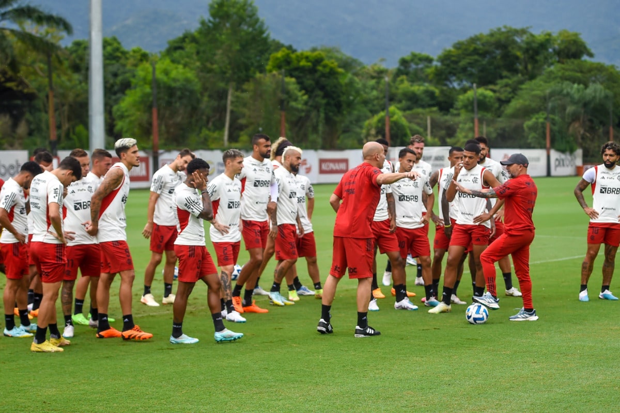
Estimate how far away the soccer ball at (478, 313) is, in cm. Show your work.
Edge pixels: (465, 313), (488, 313)
Physical size ≈ 27.7 cm
Size in the image = 488 - 465 = 23 px
Focal length ≈ 1510 px
Depth = focal length · physical size / size in the image = 1510 · 27.7 / 23 = 1818.6 cm
